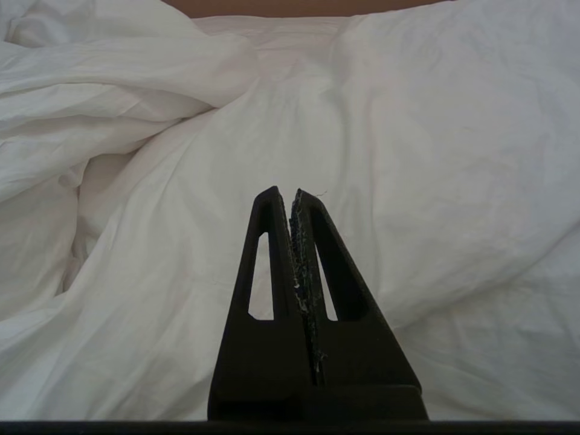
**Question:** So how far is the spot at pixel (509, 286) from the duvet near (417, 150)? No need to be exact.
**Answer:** 15 centimeters

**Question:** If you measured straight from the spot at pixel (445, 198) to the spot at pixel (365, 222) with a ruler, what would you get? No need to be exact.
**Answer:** 7 centimeters

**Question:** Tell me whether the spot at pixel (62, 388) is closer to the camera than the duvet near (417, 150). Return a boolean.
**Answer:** true

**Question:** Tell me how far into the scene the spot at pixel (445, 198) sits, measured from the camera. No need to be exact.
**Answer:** 33 centimeters

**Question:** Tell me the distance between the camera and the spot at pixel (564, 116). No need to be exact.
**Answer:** 37 centimeters

